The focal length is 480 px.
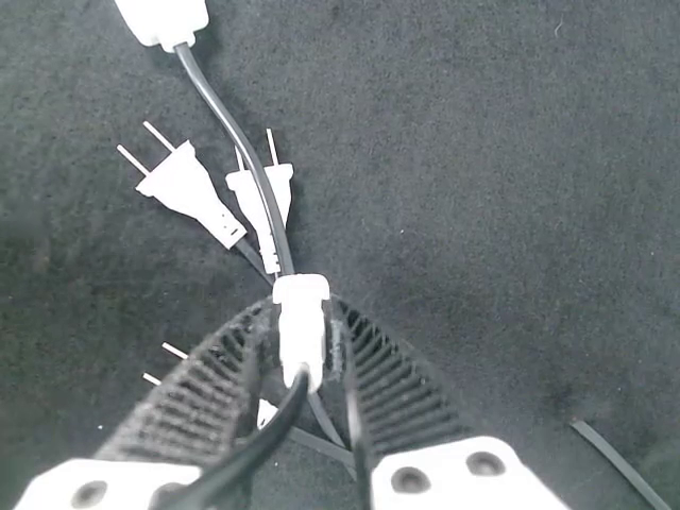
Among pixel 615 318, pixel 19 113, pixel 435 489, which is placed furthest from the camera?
pixel 615 318

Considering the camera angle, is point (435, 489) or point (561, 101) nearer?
point (435, 489)

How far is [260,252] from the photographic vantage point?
0.181 meters

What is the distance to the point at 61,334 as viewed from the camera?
17.4cm

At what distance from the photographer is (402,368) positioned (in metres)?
0.101

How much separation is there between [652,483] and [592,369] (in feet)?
0.179

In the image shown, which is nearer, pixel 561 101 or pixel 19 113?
pixel 19 113

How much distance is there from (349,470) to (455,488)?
0.122 meters

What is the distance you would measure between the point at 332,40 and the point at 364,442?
0.155 meters

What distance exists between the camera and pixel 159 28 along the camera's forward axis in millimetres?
166

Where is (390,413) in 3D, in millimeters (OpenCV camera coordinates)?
(10, 31, 90)

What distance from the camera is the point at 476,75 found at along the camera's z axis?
19.4 cm

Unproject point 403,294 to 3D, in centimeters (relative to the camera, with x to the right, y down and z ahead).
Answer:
(2.7, 1.8, 18.8)

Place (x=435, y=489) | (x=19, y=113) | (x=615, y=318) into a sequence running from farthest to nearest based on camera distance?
(x=615, y=318)
(x=19, y=113)
(x=435, y=489)

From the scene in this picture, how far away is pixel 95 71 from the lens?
17.8 centimetres

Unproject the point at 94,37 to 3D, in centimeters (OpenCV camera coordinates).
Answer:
(-8.8, -7.8, 17.8)

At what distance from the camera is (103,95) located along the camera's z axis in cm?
17.8

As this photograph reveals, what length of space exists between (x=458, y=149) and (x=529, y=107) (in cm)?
3.5

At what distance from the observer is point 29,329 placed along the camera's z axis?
17.3cm

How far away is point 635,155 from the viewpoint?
201mm

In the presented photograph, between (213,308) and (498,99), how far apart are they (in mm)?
139

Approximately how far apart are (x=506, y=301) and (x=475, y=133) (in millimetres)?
68
